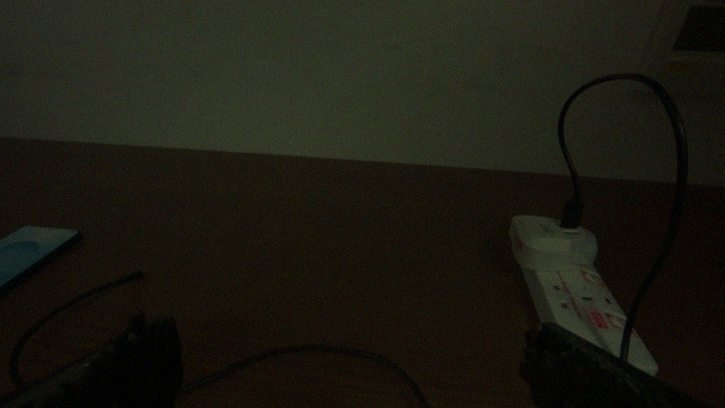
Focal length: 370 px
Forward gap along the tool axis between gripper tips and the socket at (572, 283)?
19.9 cm

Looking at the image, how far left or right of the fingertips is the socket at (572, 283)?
19.1 cm to the right

